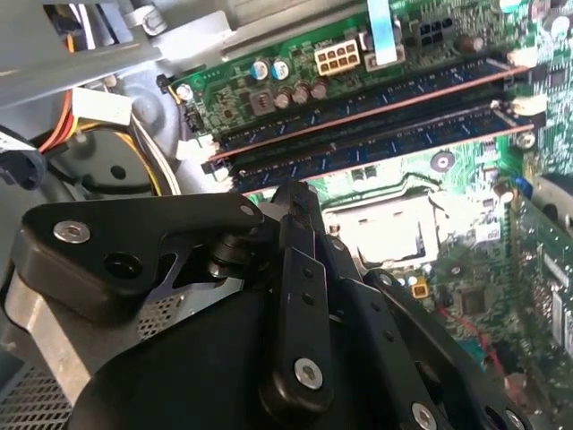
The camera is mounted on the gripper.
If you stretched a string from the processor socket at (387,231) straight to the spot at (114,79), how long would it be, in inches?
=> About 6.5 in, straight-line.
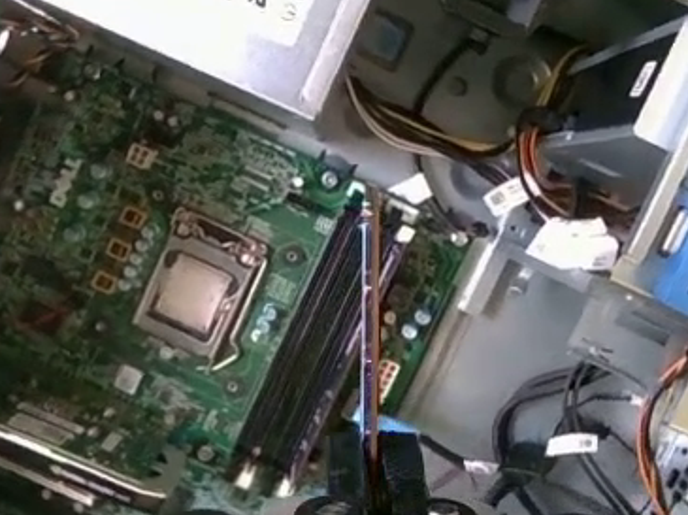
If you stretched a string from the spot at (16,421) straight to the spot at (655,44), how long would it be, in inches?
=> About 11.5 in, straight-line.
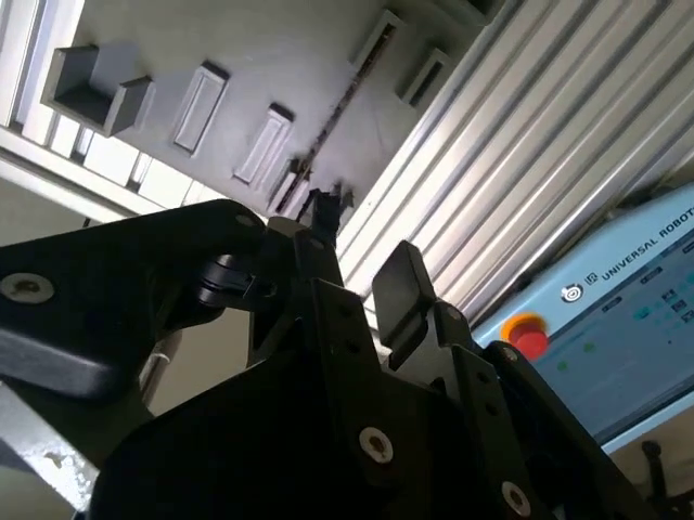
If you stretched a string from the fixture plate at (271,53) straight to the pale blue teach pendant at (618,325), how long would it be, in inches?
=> About 13.6 in, straight-line.
